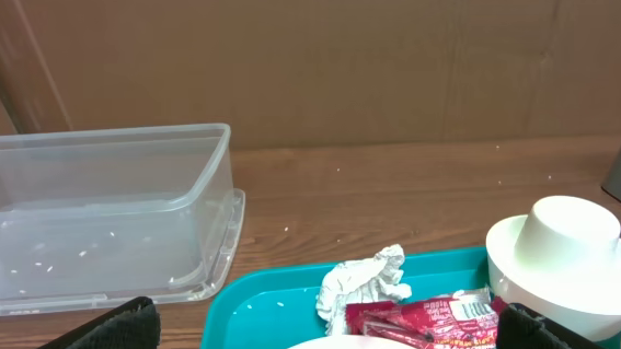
Project the fingertip-to-red wrapper vector onto the approach axis: how long is it in cm? Answer: 12.7
Where does the red wrapper sit laterally compared with the fingertips in cm? Use signs: + is right. Answer: 8.8
Which vertical adjustment, up or down in the camera picture, aims the jaws straight at the red wrapper? Answer: down
